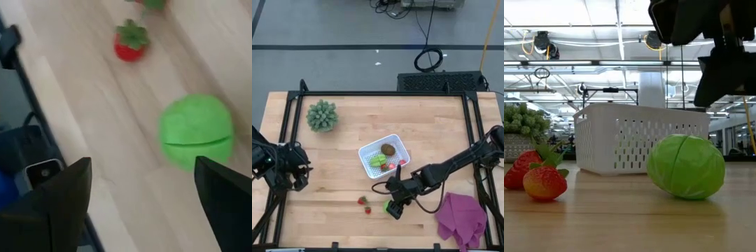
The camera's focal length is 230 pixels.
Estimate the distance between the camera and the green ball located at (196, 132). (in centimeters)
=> The depth at the green ball located at (196, 132) is 13.4 centimetres.
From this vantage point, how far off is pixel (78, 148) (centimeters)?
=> Pixel (78, 148) is at a depth of 24.6 centimetres.
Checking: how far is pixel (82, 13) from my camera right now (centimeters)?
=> The distance from the camera to pixel (82, 13) is 22.1 centimetres.
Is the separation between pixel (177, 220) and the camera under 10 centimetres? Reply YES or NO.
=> NO
